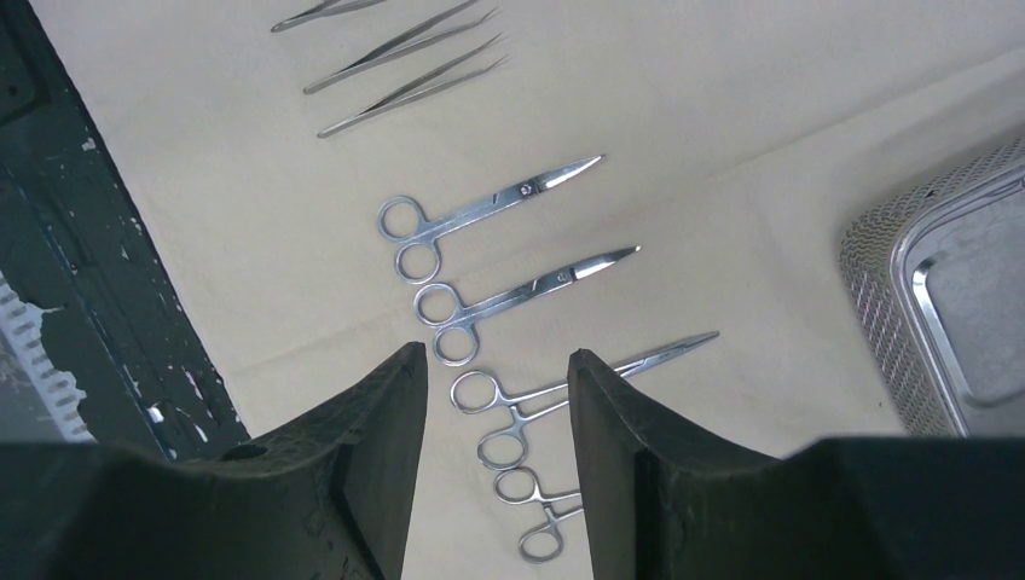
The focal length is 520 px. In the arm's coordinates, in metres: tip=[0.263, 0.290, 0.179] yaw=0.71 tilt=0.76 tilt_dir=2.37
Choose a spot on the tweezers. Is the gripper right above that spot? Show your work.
Tweezers: pixel (389, 51)
Going straight down, the gripper lands at: (521, 296)
Offset right in the picture ≈ -0.074 m
Offset up in the picture ≈ 0.139 m
Picture right, in the arm's axes = (cos(yaw), sin(yaw)) = (cos(0.71), sin(0.71)) = (0.758, 0.652)
Picture up, in the arm's axes = (-sin(yaw), cos(yaw)) = (-0.652, 0.758)
Move = offset right × picture right + offset up × picture up = -0.074 × (0.758, 0.652) + 0.139 × (-0.652, 0.758) = (-0.147, 0.057) m
New position = tip + move = (0.263, 0.290) + (-0.147, 0.057) = (0.116, 0.347) m
Length of the move = √((-0.147)² + 0.057²) = 0.158 m
Lined up (within 0.02 m)? 0.158 ≥ 0.02, so no
